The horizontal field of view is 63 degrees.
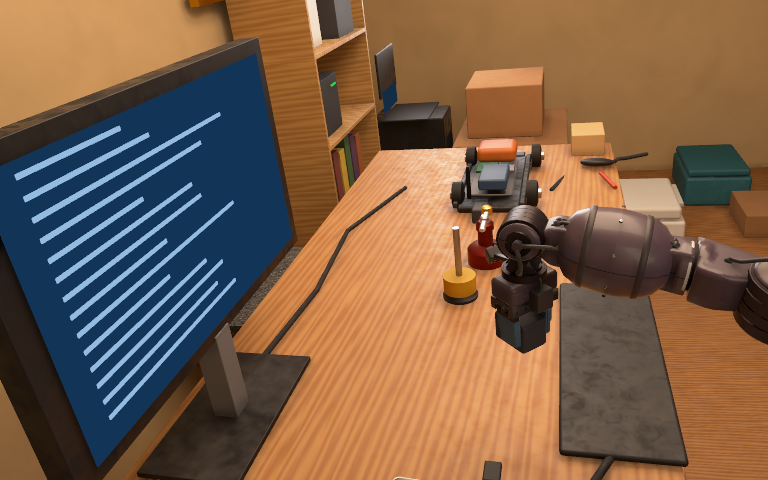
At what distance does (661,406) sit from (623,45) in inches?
132.46

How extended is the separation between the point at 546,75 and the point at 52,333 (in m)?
3.912

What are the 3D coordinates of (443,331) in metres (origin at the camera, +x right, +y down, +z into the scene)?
(0.149, 0.229, 1.567)

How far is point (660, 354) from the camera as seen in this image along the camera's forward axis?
1365 mm

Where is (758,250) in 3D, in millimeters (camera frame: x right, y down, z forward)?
(1908, 53, 3191)

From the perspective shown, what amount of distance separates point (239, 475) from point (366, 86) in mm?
2572

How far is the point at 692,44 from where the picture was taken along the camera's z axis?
3925 millimetres

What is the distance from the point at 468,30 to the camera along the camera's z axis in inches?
165.96

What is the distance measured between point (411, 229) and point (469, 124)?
4.769 ft

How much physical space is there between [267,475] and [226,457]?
0.098 metres

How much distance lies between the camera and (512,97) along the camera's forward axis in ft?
10.796

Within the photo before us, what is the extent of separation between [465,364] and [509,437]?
0.814 feet

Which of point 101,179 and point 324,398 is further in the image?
point 324,398

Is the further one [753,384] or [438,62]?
[438,62]

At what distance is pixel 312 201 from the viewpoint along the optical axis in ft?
9.552

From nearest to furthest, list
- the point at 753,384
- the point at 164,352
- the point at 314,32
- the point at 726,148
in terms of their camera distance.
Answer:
1. the point at 164,352
2. the point at 753,384
3. the point at 314,32
4. the point at 726,148

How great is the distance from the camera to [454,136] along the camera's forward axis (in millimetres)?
4567

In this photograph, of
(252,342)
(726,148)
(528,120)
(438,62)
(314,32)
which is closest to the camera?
(252,342)

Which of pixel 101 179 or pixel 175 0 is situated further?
pixel 175 0

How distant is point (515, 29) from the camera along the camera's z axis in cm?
414.0

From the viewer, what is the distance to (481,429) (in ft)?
4.086

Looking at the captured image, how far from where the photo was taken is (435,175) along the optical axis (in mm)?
2589

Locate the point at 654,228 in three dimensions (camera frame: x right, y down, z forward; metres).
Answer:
(0.368, -0.016, 0.853)
